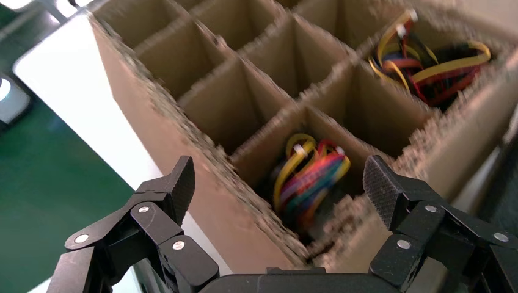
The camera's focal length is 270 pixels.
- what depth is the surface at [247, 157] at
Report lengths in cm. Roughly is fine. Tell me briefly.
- Around 23 centimeters.
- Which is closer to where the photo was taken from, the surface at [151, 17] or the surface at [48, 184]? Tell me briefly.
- That would be the surface at [151, 17].
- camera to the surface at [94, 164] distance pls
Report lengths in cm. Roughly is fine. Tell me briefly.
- Estimated at 134 centimeters.
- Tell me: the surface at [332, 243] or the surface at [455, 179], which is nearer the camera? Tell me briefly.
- The surface at [332, 243] is in front.
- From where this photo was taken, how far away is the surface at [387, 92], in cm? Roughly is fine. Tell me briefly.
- Its depth is about 23 centimeters.
